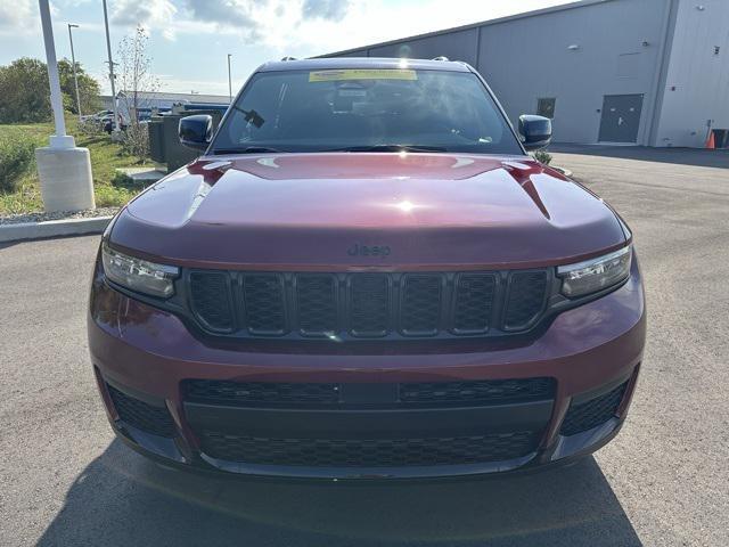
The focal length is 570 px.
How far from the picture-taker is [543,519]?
7.38 ft

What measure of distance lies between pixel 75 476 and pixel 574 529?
210 centimetres

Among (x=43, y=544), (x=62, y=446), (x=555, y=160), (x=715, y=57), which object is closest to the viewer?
(x=43, y=544)

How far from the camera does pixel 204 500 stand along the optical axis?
2.33 metres

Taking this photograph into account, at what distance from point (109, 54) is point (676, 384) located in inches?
1182

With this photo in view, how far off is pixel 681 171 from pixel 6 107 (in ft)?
178

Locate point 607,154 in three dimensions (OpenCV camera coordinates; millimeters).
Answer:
(10144, -4965, 23781)

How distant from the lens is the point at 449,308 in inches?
69.5

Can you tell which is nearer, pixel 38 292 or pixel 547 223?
pixel 547 223

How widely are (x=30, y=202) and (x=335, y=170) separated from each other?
832 cm

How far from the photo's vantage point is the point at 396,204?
193 cm

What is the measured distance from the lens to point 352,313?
1.75 meters

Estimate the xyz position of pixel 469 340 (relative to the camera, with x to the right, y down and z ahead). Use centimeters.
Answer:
(33, 21, 178)

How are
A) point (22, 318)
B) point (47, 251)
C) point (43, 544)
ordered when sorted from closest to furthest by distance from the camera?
1. point (43, 544)
2. point (22, 318)
3. point (47, 251)

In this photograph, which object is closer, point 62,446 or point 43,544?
point 43,544

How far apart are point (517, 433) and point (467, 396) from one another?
0.70 ft

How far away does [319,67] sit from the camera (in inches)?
142

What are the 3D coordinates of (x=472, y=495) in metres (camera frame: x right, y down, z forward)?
(0.45, 0.92, 2.37)

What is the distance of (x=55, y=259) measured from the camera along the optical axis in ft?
19.5

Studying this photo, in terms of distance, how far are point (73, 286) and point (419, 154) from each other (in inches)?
147

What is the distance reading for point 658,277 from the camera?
5652mm

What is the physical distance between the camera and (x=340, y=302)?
1739mm

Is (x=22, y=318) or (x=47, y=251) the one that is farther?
(x=47, y=251)
